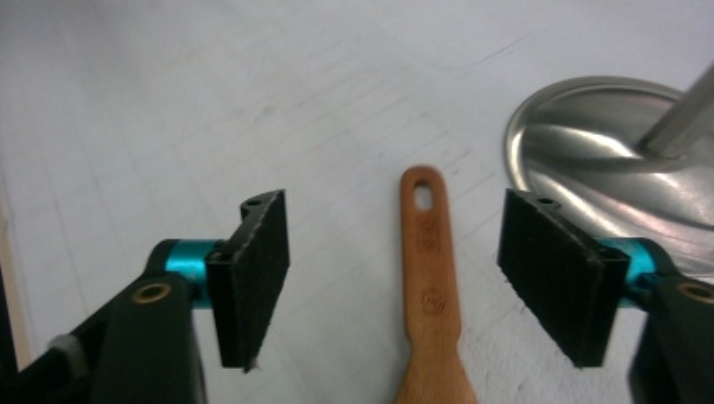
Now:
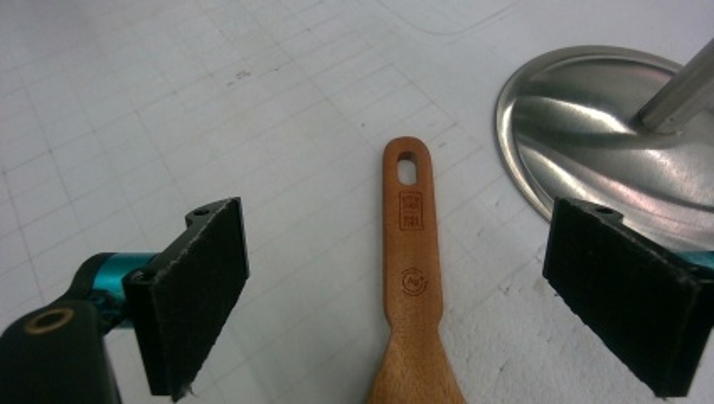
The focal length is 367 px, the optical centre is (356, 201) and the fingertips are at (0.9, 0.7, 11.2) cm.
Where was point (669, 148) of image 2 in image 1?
[674, 172]
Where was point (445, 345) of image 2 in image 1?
[464, 363]
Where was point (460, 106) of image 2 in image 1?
[472, 136]
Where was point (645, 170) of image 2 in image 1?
[652, 193]
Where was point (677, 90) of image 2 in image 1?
[679, 115]
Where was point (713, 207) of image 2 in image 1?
out of view
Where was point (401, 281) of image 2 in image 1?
[421, 301]
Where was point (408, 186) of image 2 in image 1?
[424, 211]
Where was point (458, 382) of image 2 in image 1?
[478, 400]
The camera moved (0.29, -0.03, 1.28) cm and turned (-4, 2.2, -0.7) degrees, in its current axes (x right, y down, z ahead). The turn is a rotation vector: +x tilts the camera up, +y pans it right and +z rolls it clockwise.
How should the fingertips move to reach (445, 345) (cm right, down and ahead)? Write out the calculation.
Same point in image 1: (464, 363)
Lens distortion: small
With the camera's turn undone = (464, 363) rotated by (4, -2.2, 0.7) degrees = (444, 333)
Shift in y = 333 - 345 = -12 px
Pixels from centre = 333 - 201 = 132 px
Depth = (focal length × move down - pixels from centre × move ahead) / shift = (367 × (-0.03) - 132 × 1.28) / (-12) = (-11.01 - 168.96) / (-12) = -179.97 / (-12) = 15.0 cm
Right of the camera = (x - centre x) × depth / focal length = (445 - 356) × 15.0 / 367 = 3.6 cm
Down from the camera = (y - centre y) × depth / focal length = (345 - 201) × 15.0 / 367 = 5.9 cm
From the fingertips = (right, down, depth) - fingertips = (3.6, 5.9, 15.0) - (0.9, 0.7, 11.2) = (2.7, 5.2, 3.8) cm
Between the fingers? no
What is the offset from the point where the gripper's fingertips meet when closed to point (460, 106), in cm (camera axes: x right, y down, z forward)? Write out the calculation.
Same point in image 1: (472, 136)
Lens distortion: small
With the camera's turn undone = (472, 136) rotated by (4, -2.2, 0.7) degrees = (459, 111)
Shift in y = 111 - 106 = 5 px, too small to triangulate
Depth ≈ 21.1 cm
Right of the camera = (x - centre x) × depth / focal length = (460 - 356) × 21.1 / 367 = 6.0 cm
Down from the camera = (y - centre y) × depth / focal length = (106 - 201) × 21.1 / 367 = -5.5 cm
From the fingertips = (right, down, depth) - fingertips = (6.0, -5.5, 21.1) - (0.9, 0.7, 11.2) = (5.1, -6.2, 9.9) cm
Between the fingers? no
